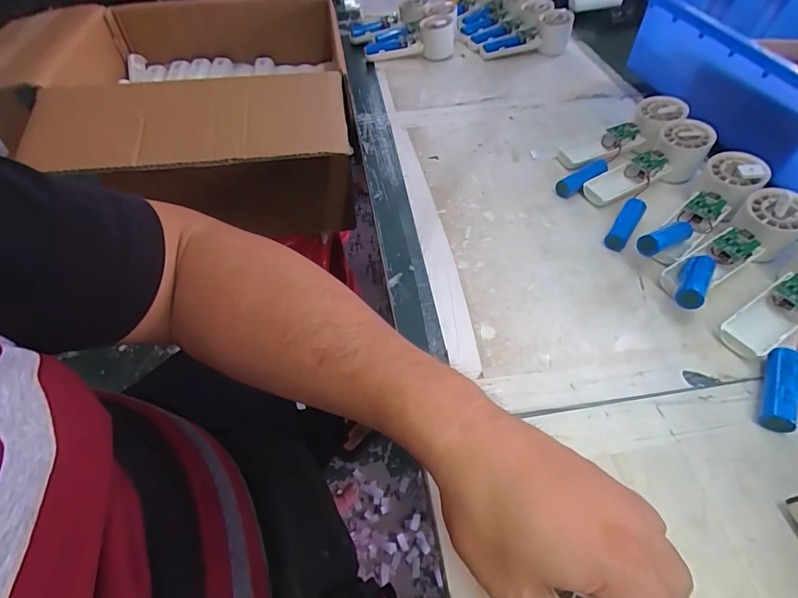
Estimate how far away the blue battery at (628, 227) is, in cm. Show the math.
Endpoints: (639, 198), (610, 249)
Real size ~ 6.4 cm
Size in the image = sqrt((639 - 610)**2 + (249 - 198)**2) = 59 px
Focal length ~ 420 px
Depth = focal length * real size / size in the image = 420 * 6.4 / 59 = 45.6 cm
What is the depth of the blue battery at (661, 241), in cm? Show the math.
Endpoints: (637, 250), (691, 225)
Real size ~ 6.0 cm
Size in the image = sqrt((691 - 637)**2 + (250 - 225)**2) = 60 px
Depth = focal length * real size / size in the image = 420 * 6.0 / 60 = 42.0 cm
